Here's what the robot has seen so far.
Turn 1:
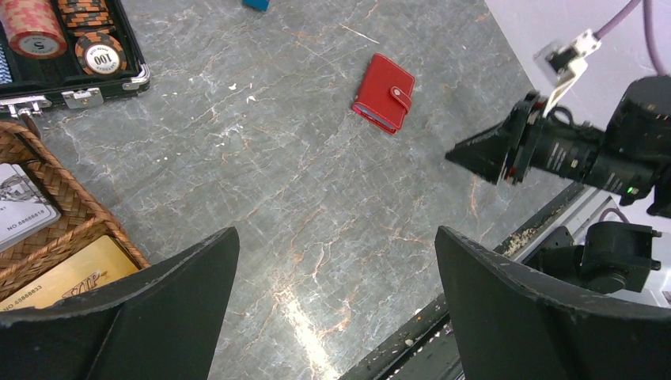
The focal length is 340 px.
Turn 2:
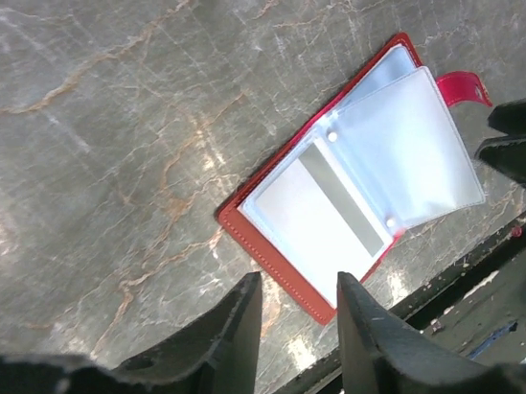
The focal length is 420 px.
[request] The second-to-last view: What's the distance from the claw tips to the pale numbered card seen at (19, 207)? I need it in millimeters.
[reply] 280 mm
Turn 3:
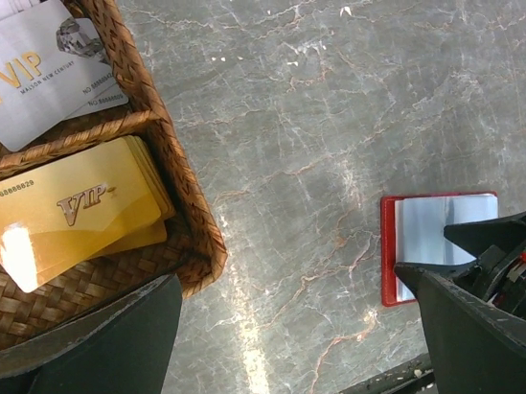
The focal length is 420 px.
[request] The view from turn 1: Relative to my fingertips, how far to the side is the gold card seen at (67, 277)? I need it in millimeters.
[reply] left 215 mm
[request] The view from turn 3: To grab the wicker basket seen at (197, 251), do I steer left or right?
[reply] left
